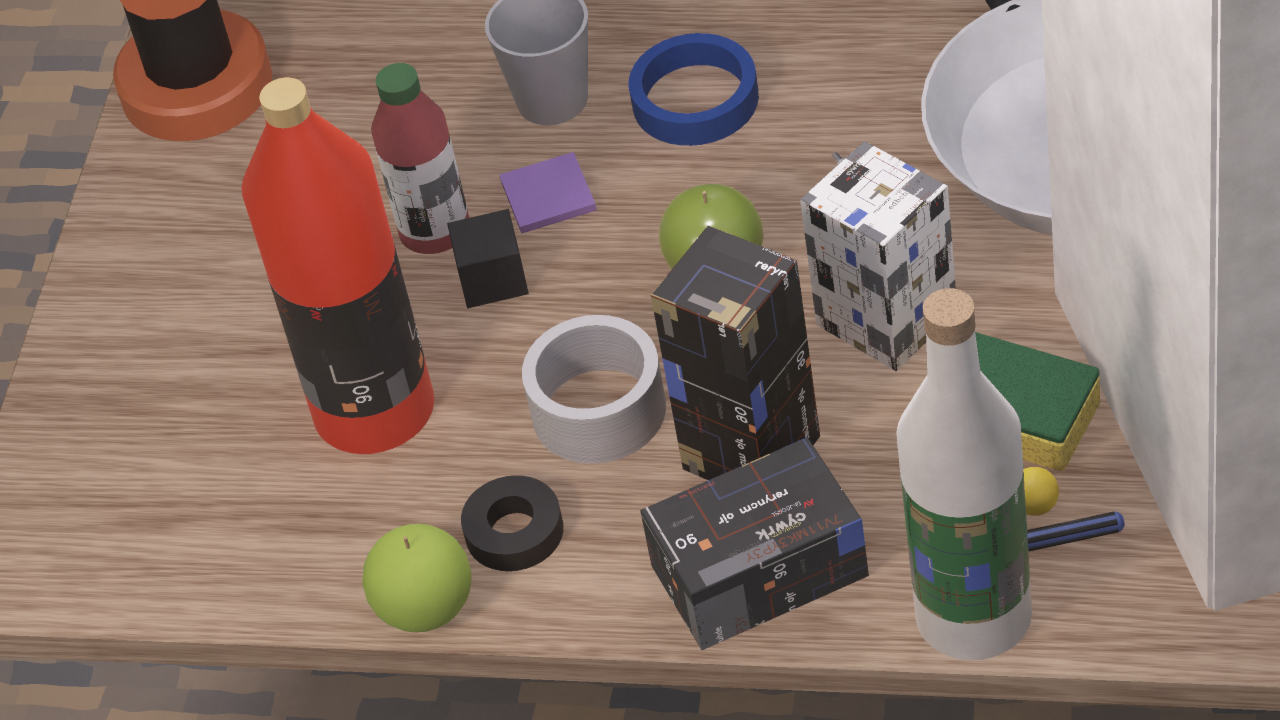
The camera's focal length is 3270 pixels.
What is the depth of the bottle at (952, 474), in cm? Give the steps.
Real size ~ 7.4 cm
Opposite edges: (901, 478), (1023, 470)
Size in the image = sqrt((1023 - 901)**2 + (478 - 470)**2) = 122 px
Depth = focal length * real size / size in the image = 3270 * 7.4 / 122 = 198.3 cm
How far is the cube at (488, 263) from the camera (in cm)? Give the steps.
Real size ~ 6.3 cm
Opposite edges: (478, 216), (497, 301)
Size in the image = sqrt((497 - 478)**2 + (301 - 216)**2) = 87 px
Depth = focal length * real size / size in the image = 3270 * 6.3 / 87 = 236.8 cm
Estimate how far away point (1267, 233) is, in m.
1.86
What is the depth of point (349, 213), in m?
2.13
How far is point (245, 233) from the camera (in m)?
2.45
